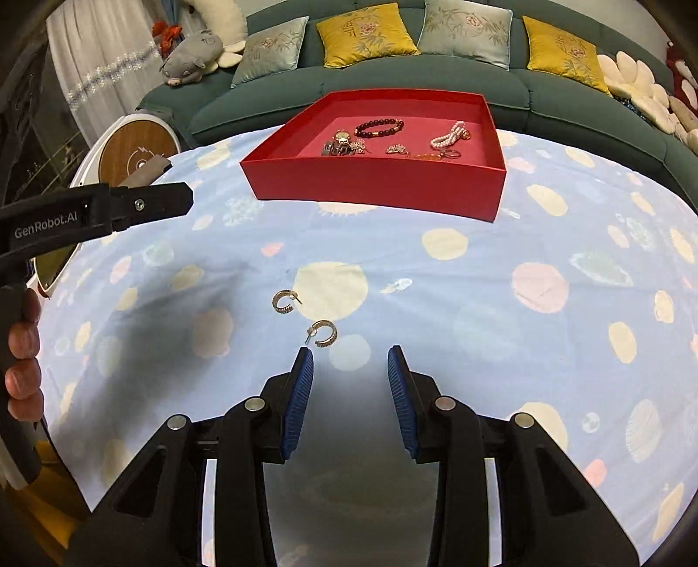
Looking at this photo, what's the depth of the surface at (x=537, y=335)?
1. 0.135 m 2. 0.072 m
Answer: 1
Could you work out the distance between the surface at (x=336, y=323) and the surface at (x=252, y=147)?
1. 0.362 m 2. 1.391 m 3. 0.709 m
Answer: 1
Which is nearer in depth, the surface at (x=482, y=194) or the surface at (x=252, y=147)?
1. the surface at (x=482, y=194) 2. the surface at (x=252, y=147)
Answer: 1
The surface at (x=222, y=143) vs the surface at (x=160, y=372), which is nearer the lens?
1. the surface at (x=160, y=372) 2. the surface at (x=222, y=143)
Answer: 1
Now find how far the surface at (x=482, y=194) is from the surface at (x=203, y=342).
1. 0.237 m 2. 0.383 m 3. 0.091 m 4. 0.147 m
Answer: 1
Any idea how far the surface at (x=222, y=143) is from the surface at (x=537, y=335)?
1. 1.154 m 2. 0.545 m 3. 0.257 m 4. 2.445 m
Answer: 2
In this picture, how far from the camera is the surface at (x=203, y=342)?
1. 0.174 m 2. 0.089 m
Answer: 1
Camera distance of the surface at (x=336, y=323)?
1. 0.284 m 2. 0.167 m 3. 0.483 m 4. 0.821 m
Answer: 2
